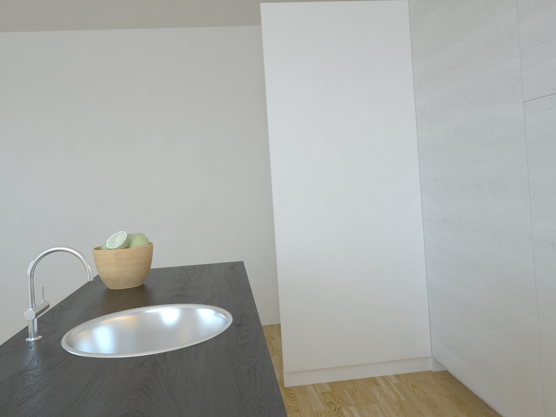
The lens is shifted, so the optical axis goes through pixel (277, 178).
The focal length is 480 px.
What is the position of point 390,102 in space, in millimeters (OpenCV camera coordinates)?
(719, -483, 3082)

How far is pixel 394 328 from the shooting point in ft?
10.1

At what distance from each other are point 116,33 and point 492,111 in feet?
10.7

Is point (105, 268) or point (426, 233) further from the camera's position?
point (426, 233)

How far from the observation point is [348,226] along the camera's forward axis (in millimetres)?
3038

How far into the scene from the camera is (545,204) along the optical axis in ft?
6.26

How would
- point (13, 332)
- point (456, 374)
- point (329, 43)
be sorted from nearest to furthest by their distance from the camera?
point (456, 374) < point (329, 43) < point (13, 332)

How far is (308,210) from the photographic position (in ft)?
9.88

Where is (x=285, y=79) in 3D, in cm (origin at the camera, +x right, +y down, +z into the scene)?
(5, -62, 300)

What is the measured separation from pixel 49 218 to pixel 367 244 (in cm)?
275

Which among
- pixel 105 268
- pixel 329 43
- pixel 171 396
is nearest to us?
pixel 171 396

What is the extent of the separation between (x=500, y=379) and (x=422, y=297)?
814 mm

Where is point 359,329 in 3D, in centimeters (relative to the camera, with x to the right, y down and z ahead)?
(52, 96, 304)

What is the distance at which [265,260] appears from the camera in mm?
4334

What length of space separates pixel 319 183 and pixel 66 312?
1.89m

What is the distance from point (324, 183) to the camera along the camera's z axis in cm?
302

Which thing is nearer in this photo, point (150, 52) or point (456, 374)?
point (456, 374)

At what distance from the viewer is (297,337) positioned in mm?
2991

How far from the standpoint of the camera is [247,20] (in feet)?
13.8

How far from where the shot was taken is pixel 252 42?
4348 millimetres

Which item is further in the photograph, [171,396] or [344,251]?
[344,251]

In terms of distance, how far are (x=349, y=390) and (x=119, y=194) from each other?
251cm

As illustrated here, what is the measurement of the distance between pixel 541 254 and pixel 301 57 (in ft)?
5.79
